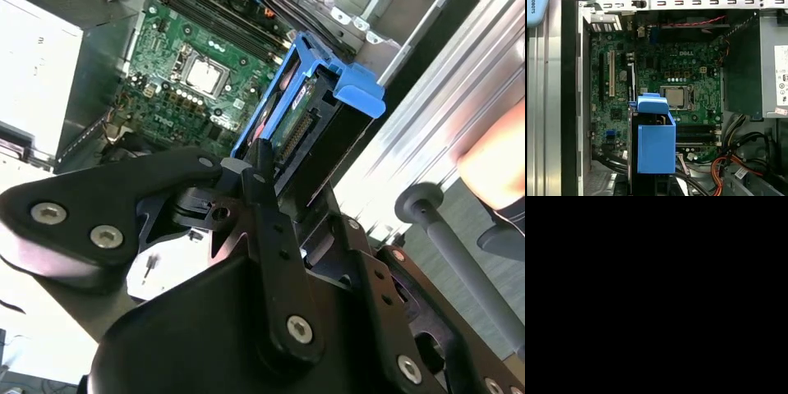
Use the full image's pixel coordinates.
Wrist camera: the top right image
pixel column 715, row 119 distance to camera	46.3 centimeters
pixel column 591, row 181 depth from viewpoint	39.5 centimeters
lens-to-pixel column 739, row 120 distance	45.2 centimeters
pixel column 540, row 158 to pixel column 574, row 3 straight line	31.9 centimeters
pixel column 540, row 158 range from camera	46.3 centimeters
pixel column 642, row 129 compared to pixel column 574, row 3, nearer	pixel column 642, row 129
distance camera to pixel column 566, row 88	29.3 centimeters
